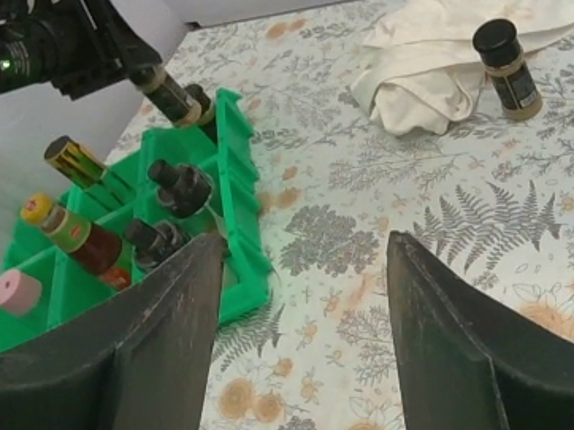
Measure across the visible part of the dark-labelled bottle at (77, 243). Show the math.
True size ~ 4.1 cm
Edge pixels: (70, 255), (92, 222)
Size in the image = sqrt((92 - 70)**2 + (255 - 222)**2) = 40 px
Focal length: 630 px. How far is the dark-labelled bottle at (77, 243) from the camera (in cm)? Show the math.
Distance from the camera = focal length * true size / size in the image = 630 * 4.1 / 40 = 64.6 cm
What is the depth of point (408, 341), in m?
0.120
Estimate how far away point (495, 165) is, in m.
0.617
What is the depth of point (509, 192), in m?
0.590
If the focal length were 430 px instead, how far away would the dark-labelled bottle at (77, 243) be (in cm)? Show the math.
Distance from the camera = focal length * true size / size in the image = 430 * 4.1 / 40 = 44.1 cm
